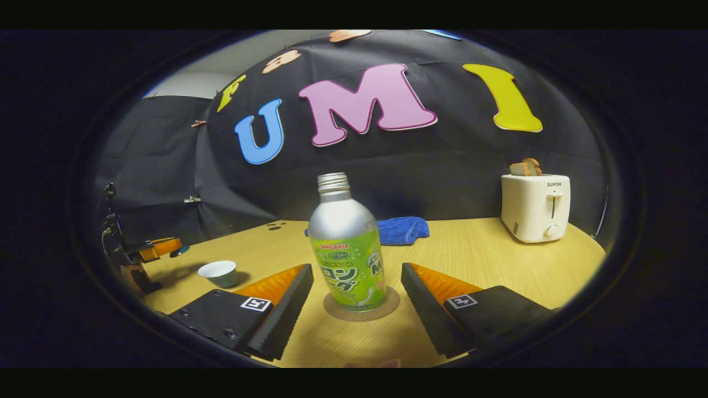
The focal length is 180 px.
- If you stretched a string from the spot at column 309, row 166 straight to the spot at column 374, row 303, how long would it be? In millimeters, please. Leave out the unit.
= 522
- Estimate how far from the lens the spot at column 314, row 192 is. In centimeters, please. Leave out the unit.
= 60.6
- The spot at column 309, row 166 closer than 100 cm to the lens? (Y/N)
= Y
